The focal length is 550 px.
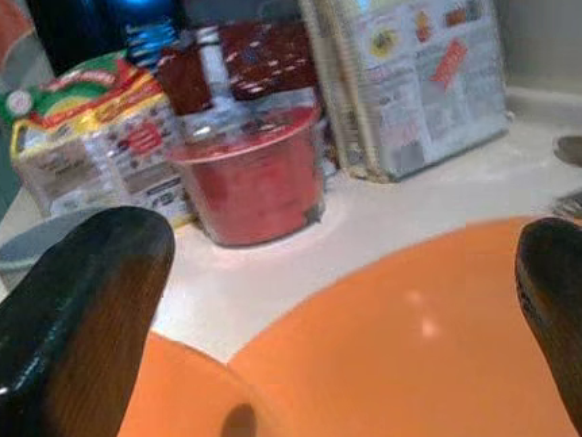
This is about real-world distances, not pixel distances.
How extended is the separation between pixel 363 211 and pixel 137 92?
0.769ft

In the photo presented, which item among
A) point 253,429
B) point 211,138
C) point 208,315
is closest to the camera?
point 253,429

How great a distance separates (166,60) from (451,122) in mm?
276

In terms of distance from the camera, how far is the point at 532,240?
0.093 meters

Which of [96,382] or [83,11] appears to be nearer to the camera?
[96,382]

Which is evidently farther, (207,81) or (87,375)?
(207,81)

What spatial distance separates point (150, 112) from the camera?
489 millimetres

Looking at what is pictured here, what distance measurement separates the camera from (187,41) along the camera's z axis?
53.8cm

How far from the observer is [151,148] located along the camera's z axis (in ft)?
1.617

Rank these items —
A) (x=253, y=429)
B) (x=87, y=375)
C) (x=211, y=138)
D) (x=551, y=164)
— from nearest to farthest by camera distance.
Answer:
(x=87, y=375)
(x=253, y=429)
(x=551, y=164)
(x=211, y=138)

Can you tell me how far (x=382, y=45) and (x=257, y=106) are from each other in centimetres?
13.3

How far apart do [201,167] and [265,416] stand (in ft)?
0.860

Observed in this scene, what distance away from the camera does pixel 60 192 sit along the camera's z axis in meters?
0.476

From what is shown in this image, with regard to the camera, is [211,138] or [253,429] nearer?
[253,429]

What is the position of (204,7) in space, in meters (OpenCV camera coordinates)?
(-0.090, -0.221, 0.564)

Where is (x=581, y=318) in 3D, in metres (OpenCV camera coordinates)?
(0.042, 0.014, 0.079)

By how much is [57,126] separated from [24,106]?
0.075 m

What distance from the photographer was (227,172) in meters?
0.412

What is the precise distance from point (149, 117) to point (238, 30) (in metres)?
0.115

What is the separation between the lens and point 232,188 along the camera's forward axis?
16.51 inches

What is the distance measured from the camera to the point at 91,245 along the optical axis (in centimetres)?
7.9

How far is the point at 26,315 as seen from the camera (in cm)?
6.5

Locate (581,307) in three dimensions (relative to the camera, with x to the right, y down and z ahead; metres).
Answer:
(0.042, 0.013, 0.079)
